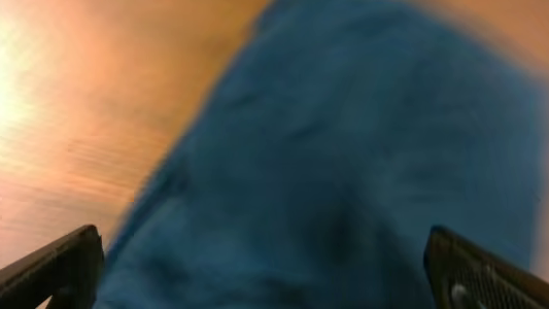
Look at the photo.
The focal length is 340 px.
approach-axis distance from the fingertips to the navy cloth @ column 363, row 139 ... 14 centimeters
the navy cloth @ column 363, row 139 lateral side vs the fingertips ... Right
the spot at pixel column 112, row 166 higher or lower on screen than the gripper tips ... Higher
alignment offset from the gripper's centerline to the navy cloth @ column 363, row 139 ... 7 centimeters right, 4 centimeters down
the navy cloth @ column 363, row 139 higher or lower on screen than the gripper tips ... Higher
